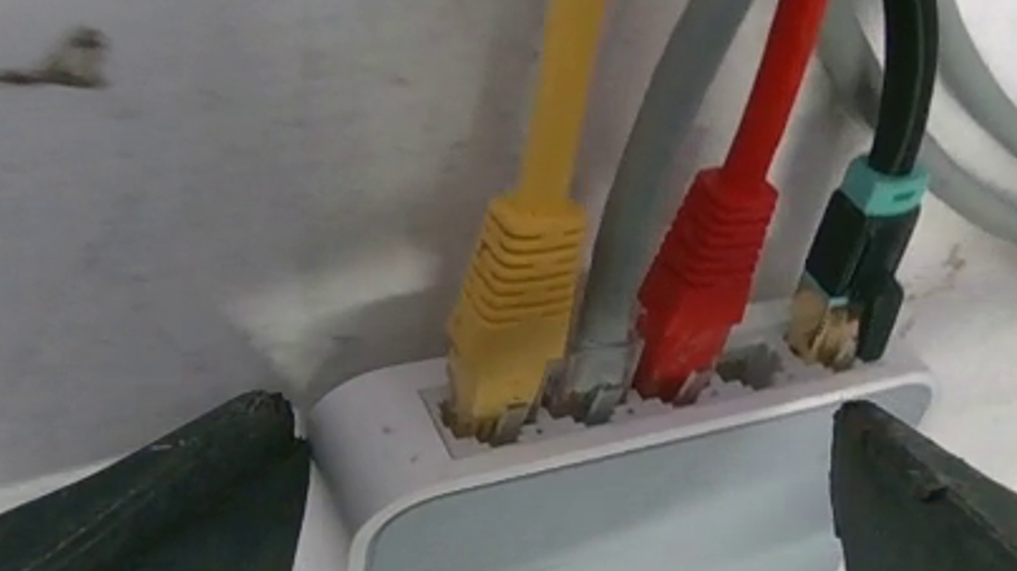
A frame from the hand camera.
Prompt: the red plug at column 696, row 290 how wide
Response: about 1.5 cm

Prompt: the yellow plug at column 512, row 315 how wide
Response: about 1.4 cm

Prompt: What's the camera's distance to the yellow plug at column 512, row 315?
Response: about 13.5 cm

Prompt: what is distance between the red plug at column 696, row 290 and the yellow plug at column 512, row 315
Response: about 2.8 cm

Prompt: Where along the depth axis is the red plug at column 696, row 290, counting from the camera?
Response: about 15.0 cm

